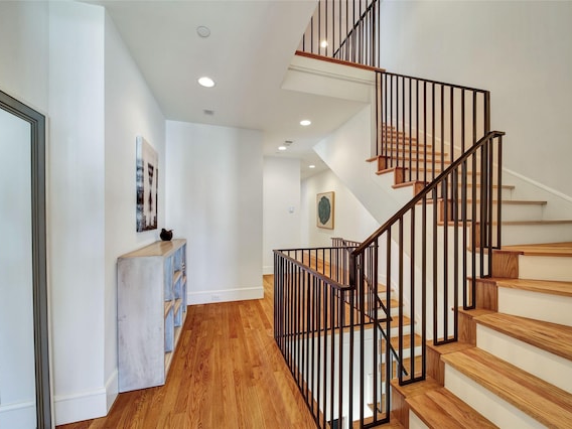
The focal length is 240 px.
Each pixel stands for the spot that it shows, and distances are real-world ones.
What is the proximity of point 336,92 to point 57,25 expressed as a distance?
8.16 ft

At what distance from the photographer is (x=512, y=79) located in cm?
251

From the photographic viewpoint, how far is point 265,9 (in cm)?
164

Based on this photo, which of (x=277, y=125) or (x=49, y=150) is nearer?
(x=49, y=150)

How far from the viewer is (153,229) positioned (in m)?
2.69

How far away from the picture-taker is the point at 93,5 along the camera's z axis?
5.16ft

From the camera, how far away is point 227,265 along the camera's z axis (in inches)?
148

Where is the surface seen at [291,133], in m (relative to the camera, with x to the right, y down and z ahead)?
(0.09, -1.38, 4.02)

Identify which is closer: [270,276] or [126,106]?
[126,106]

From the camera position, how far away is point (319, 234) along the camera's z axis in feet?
23.6

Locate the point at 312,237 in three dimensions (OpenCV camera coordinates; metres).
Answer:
(0.86, 0.74, 7.75)

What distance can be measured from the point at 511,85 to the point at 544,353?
2717mm

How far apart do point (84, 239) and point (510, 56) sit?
4.22m

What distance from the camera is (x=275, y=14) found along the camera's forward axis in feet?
5.50

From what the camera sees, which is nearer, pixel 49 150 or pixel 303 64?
pixel 49 150

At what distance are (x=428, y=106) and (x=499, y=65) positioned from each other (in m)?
0.86

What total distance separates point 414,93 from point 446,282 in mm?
3221

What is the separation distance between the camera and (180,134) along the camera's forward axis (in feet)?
11.7

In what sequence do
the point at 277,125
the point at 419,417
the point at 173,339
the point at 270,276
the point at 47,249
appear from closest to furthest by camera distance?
the point at 419,417, the point at 47,249, the point at 173,339, the point at 277,125, the point at 270,276

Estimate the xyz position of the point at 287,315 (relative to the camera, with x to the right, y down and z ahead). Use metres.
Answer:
(0.01, 1.02, 2.38)

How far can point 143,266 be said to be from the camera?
1.81m

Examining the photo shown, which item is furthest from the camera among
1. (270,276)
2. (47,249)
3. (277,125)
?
(270,276)

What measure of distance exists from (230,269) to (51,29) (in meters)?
3.12
